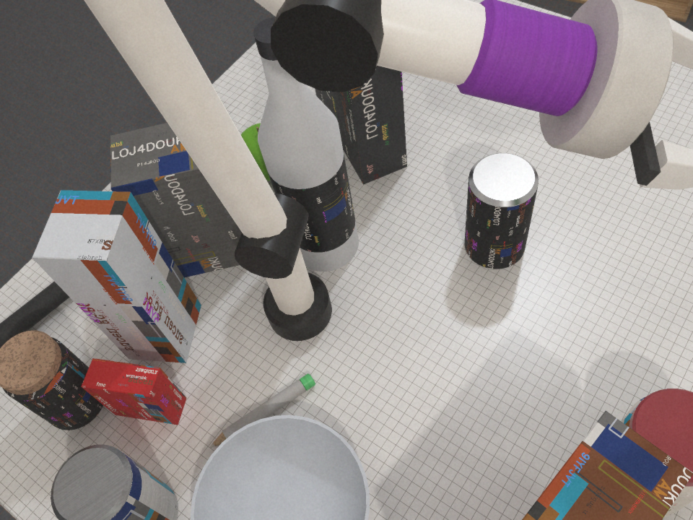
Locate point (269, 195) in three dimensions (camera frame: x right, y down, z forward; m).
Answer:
(-0.063, -0.053, 0.550)

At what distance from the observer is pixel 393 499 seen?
2.017 feet

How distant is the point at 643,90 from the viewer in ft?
1.052

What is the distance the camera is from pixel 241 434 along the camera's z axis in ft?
2.014

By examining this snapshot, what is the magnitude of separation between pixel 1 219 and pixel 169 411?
4.525 ft

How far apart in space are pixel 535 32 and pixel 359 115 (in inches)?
15.75

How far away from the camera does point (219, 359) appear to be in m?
0.710

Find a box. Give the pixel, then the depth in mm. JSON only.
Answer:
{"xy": [119, 274], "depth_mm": 561}

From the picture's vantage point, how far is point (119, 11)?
15.27 inches

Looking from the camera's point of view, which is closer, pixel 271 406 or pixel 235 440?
pixel 235 440

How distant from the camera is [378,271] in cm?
74.6

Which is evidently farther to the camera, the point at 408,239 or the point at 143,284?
the point at 408,239

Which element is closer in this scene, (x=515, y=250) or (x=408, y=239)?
(x=515, y=250)

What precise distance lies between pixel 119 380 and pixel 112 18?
1.144 feet

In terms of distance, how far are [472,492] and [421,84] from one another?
525 millimetres

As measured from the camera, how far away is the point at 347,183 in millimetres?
672

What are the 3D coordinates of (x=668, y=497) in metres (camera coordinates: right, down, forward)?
(0.187, 0.138, 0.390)

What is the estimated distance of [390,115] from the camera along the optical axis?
2.417 ft
